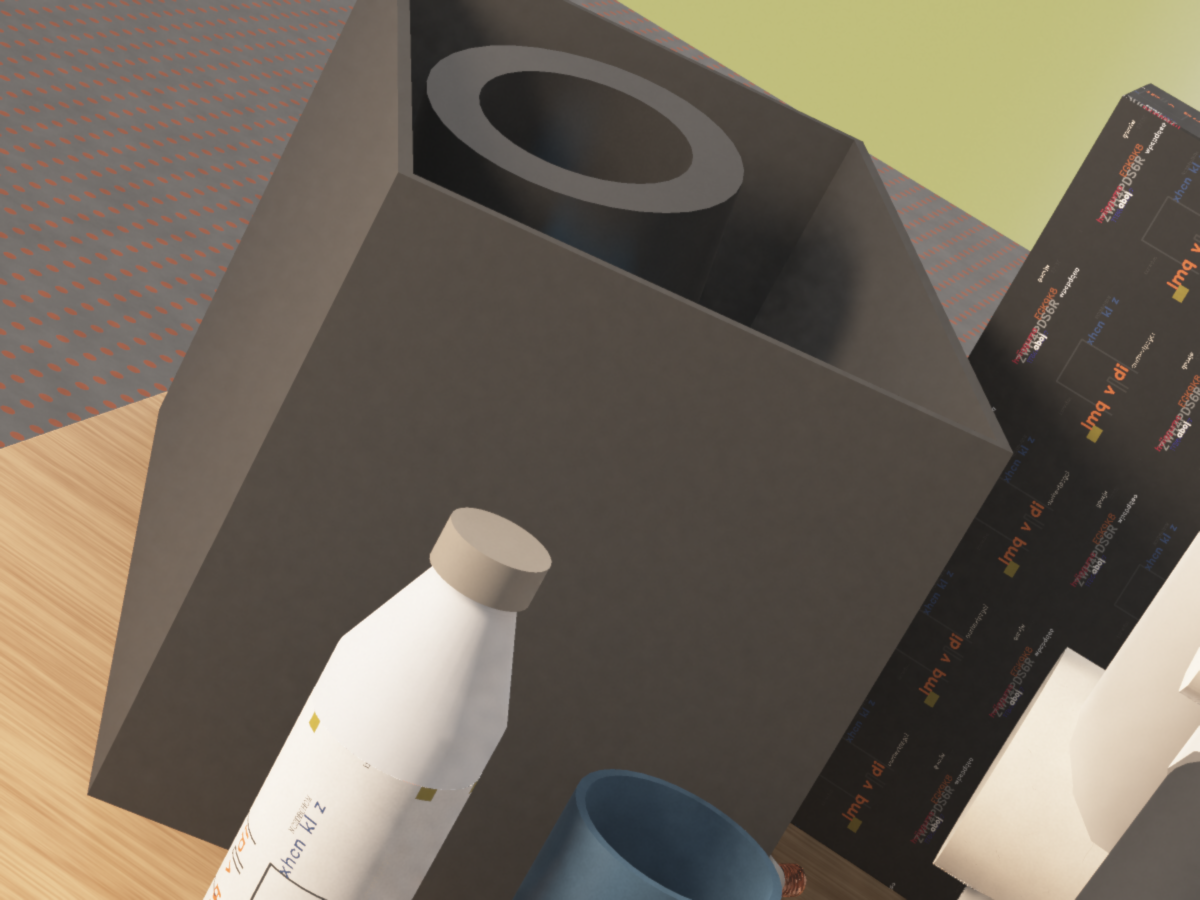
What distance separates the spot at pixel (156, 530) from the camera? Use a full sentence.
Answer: The camera depth at the spot at pixel (156, 530) is 0.998 m.
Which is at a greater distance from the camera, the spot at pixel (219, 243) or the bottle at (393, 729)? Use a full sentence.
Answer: Of the spot at pixel (219, 243) and the bottle at (393, 729), the one with the larger depth is the spot at pixel (219, 243).
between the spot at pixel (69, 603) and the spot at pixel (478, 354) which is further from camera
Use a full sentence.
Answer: Between the spot at pixel (69, 603) and the spot at pixel (478, 354), the object deeper in the scene is the spot at pixel (69, 603).
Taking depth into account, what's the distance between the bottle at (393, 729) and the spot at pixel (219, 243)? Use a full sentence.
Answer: A string stretched from the bottle at (393, 729) to the spot at pixel (219, 243) would measure 2.691 m.
